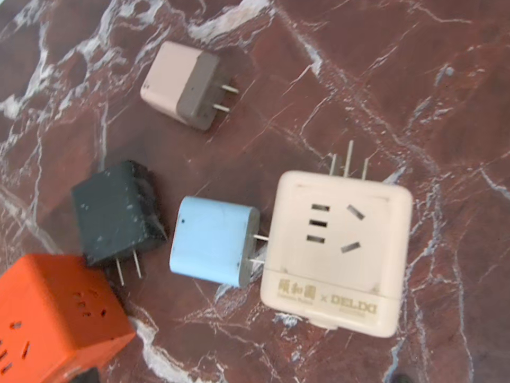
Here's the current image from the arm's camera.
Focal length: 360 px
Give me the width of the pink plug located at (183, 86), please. about 51mm
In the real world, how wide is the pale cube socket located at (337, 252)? about 56mm
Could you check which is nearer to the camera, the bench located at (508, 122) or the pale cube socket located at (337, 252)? the pale cube socket
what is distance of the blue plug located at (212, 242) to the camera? about 197mm
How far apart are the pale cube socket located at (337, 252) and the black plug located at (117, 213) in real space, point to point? about 134mm
